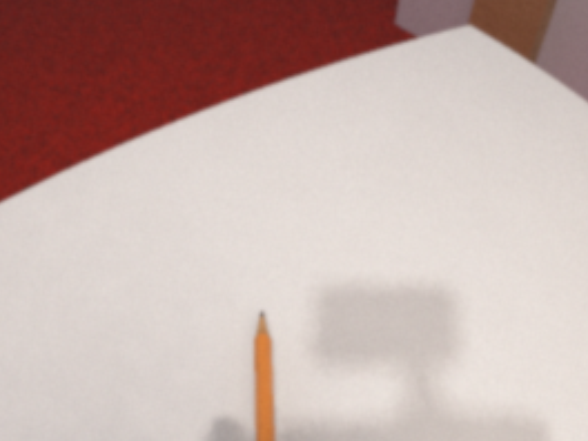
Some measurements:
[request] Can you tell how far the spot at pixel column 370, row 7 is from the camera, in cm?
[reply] 215.7
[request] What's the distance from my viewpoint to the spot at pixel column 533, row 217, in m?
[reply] 0.308
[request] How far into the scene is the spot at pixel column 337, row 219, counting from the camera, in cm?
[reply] 29.3
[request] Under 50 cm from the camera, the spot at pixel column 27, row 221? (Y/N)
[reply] Y.
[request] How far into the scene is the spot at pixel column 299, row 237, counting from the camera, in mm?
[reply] 283
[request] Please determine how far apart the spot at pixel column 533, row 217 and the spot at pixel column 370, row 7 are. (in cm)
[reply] 207.9
